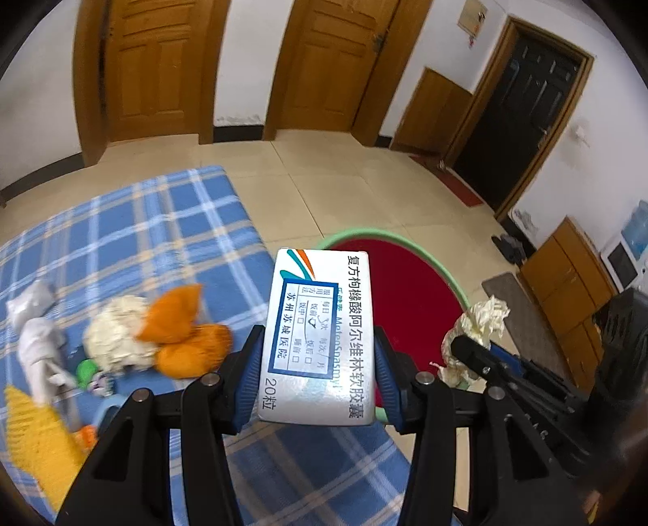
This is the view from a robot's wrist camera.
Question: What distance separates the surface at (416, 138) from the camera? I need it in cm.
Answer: 202.3 centimeters

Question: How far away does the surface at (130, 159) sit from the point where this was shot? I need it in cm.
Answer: 114.6 centimeters

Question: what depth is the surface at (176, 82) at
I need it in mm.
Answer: 1110 millimeters

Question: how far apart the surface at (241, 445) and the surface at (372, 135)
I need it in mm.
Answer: 2213 millimeters

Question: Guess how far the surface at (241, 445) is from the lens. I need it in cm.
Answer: 13.4 centimeters

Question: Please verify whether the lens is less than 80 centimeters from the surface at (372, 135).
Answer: no

